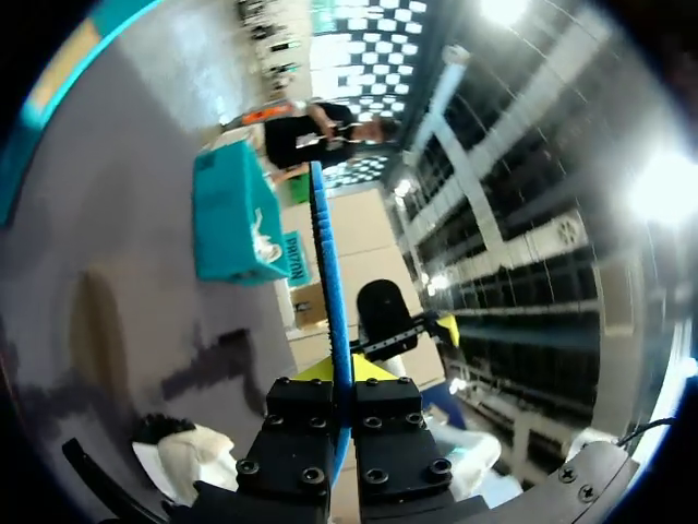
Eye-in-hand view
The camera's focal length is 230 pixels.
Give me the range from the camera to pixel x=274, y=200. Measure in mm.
About 762 mm
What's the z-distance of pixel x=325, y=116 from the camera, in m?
About 1.293 m
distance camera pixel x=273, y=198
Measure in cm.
About 75.4 cm
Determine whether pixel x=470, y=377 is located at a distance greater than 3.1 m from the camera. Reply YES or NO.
YES
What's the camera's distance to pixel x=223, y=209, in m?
About 0.416 m
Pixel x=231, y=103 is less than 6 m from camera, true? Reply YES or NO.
YES
